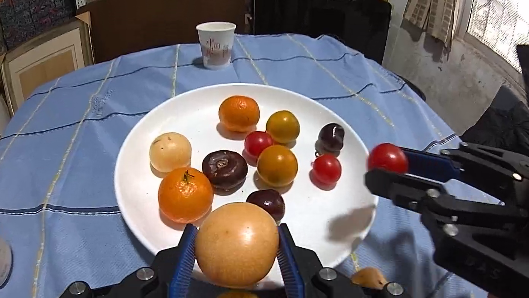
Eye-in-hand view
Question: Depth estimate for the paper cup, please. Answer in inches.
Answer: 13.9

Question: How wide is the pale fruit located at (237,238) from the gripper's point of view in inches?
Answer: 1.5

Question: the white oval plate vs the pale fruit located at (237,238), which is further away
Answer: white oval plate

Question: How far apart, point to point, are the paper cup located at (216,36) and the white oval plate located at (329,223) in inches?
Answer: 13.6

